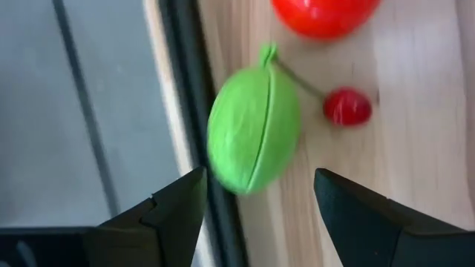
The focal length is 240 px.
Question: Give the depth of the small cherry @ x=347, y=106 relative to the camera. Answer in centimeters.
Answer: 12.4

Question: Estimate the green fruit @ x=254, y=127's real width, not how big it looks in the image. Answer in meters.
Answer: 0.048

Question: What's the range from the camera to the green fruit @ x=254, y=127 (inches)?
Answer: 4.5

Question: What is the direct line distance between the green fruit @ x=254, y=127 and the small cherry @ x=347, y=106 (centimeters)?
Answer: 5.1

